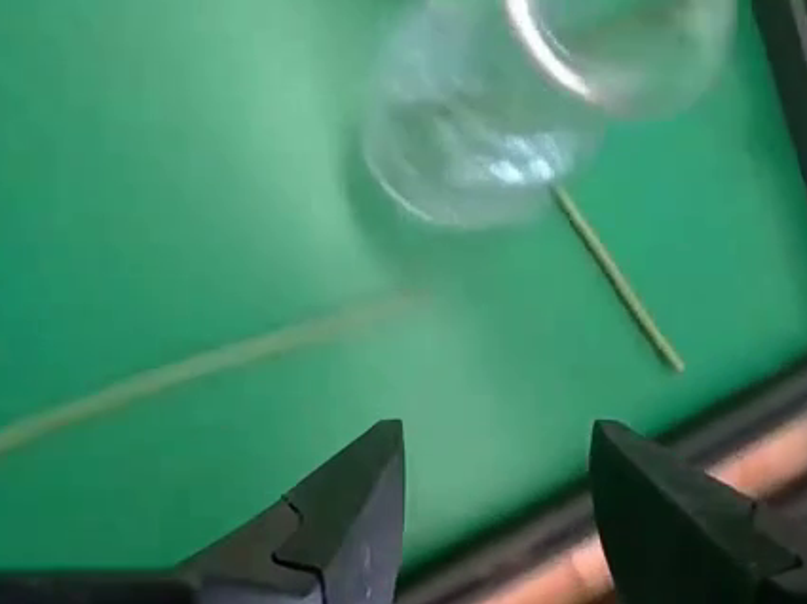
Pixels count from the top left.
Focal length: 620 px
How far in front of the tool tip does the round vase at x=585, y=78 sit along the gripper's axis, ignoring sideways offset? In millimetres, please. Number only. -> 181
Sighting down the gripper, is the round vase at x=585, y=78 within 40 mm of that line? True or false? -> false
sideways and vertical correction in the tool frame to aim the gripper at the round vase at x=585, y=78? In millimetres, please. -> right: 49, then up: 70
